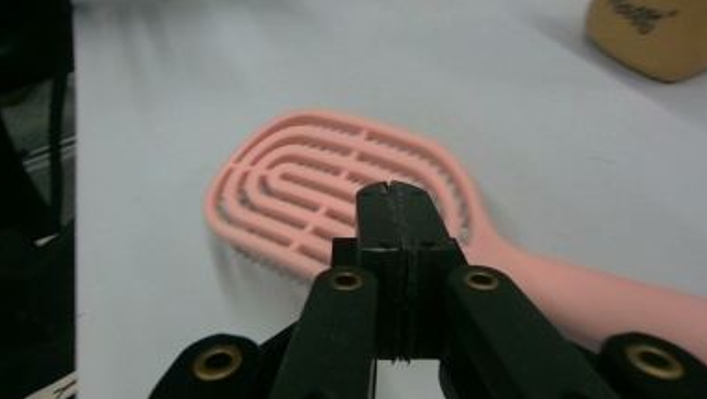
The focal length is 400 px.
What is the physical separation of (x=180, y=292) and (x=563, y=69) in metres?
0.248

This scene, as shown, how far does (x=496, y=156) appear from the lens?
206mm

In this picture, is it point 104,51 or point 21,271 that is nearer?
point 21,271

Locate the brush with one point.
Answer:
[279,179]

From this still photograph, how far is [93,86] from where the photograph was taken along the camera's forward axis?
0.279 metres

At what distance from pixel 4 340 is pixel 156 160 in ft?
0.472

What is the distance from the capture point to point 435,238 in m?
0.081

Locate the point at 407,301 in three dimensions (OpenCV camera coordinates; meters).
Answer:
(0.010, 0.020, 0.079)

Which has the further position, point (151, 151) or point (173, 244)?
point (151, 151)

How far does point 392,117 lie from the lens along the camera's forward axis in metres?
0.232

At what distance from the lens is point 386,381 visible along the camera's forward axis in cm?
14.3

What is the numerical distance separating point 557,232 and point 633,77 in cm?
13.3

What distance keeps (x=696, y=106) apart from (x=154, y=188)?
296 mm

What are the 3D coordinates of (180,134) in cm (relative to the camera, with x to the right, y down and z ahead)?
(-10.2, -3.9, 23.8)

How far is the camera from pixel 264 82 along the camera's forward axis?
26.4 centimetres

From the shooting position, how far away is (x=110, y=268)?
0.184 m

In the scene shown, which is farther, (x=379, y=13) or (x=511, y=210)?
(x=379, y=13)

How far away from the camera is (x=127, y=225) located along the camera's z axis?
199 millimetres
